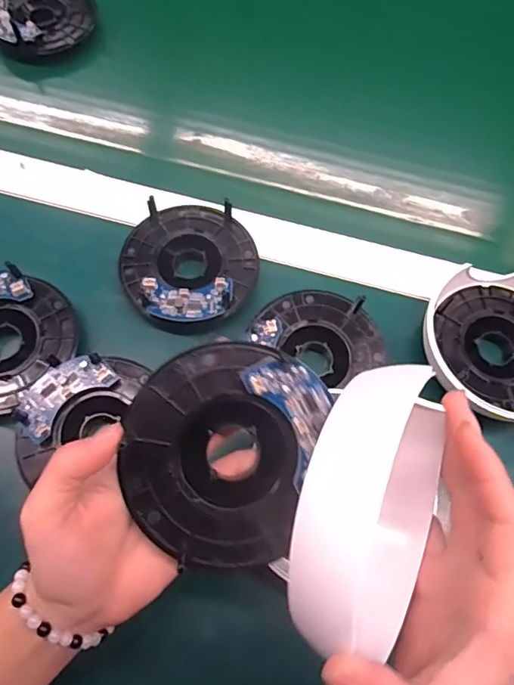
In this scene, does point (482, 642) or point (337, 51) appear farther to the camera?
point (337, 51)

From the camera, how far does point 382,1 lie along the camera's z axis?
97.4cm

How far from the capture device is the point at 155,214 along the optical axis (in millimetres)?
390

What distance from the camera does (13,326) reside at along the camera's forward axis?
1.195 ft

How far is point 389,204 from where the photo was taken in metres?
0.430

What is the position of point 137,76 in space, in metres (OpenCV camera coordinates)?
(-0.245, -0.546, 1.035)

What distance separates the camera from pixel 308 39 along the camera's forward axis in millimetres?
1054

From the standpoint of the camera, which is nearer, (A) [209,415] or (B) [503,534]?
(B) [503,534]

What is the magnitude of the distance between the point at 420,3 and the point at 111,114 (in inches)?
31.40

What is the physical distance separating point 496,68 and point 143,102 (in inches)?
28.25

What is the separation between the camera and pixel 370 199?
0.434m

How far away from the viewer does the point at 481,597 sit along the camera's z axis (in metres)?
0.189

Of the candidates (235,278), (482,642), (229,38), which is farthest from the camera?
(229,38)

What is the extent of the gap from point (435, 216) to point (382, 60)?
77.2 cm

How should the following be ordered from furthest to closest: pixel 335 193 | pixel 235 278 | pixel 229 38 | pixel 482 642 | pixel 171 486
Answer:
1. pixel 229 38
2. pixel 335 193
3. pixel 235 278
4. pixel 171 486
5. pixel 482 642

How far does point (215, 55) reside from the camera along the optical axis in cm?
106.2

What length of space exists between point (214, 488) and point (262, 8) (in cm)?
106.5

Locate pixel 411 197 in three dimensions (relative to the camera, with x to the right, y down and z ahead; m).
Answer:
(0.135, -0.127, 0.441)

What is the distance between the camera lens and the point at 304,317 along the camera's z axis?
1.190 feet

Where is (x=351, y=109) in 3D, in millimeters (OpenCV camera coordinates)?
(207, -510, 1101)

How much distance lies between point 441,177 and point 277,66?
440 millimetres

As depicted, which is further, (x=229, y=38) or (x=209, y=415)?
(x=229, y=38)

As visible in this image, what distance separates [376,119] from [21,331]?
0.988m
